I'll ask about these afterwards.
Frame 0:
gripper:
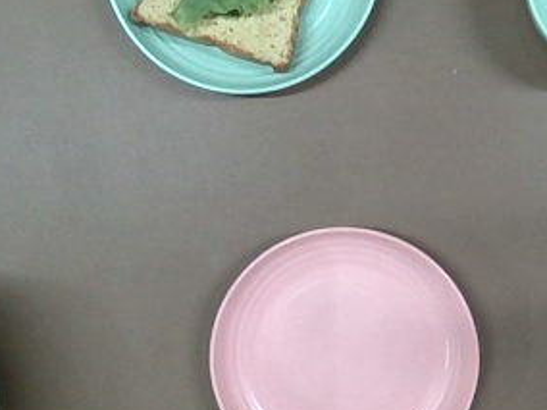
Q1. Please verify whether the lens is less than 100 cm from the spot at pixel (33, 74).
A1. yes

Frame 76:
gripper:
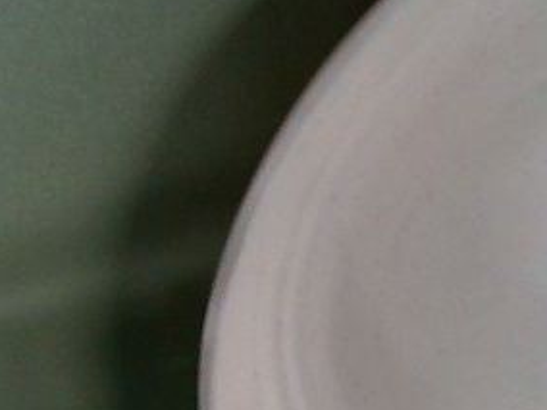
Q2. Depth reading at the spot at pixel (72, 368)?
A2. The camera is 14.6 cm from the spot at pixel (72, 368).

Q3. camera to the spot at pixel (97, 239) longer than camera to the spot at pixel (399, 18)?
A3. yes

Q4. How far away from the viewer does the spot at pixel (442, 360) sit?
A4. Approximately 16.0 cm.

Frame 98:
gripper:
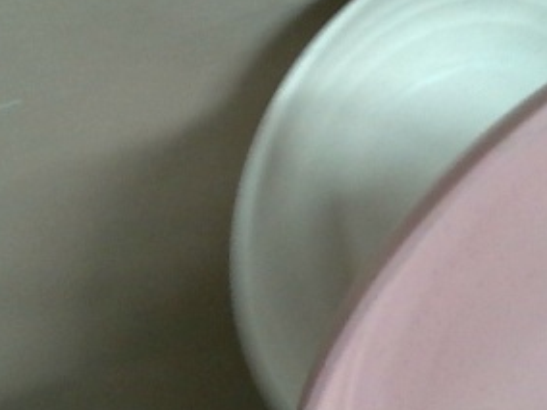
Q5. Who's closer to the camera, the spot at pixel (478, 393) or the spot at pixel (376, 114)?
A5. Going with the spot at pixel (478, 393).

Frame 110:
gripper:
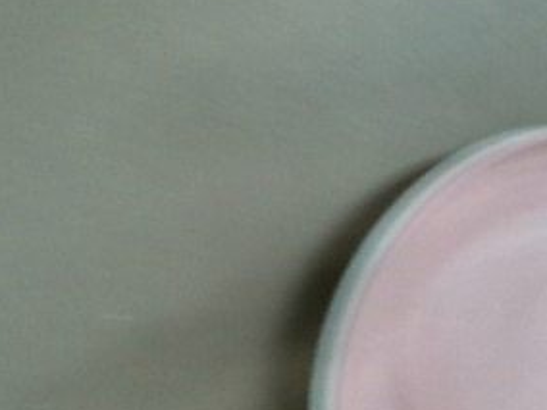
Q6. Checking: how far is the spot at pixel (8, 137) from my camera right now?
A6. Estimated at 24.3 cm.

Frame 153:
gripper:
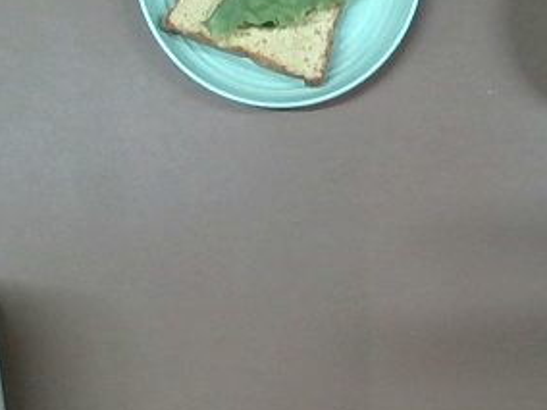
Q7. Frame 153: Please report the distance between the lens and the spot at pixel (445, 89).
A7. Its depth is about 53.4 cm.

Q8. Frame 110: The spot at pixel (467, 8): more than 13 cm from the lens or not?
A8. yes

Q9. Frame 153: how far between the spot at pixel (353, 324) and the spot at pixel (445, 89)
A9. roughly 18.4 cm

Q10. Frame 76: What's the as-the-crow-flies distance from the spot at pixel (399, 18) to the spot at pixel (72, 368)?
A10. Roughly 8.9 cm in a straight line.

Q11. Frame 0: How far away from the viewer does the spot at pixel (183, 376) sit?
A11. Roughly 57.5 cm from the viewpoint.

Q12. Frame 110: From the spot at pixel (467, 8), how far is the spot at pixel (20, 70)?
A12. Around 16.0 cm.

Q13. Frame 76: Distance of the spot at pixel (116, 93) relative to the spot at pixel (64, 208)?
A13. Best guess: 2.2 cm.

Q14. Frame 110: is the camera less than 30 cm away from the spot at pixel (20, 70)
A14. yes

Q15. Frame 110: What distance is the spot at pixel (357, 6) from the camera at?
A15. I'd say 27.1 cm.

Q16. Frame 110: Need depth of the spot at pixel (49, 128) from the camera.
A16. Roughly 24.7 cm from the viewpoint.

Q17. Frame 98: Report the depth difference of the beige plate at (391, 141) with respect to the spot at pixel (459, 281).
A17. by 9.2 cm

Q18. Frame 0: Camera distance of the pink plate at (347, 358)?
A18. Somewhere near 56.0 cm.

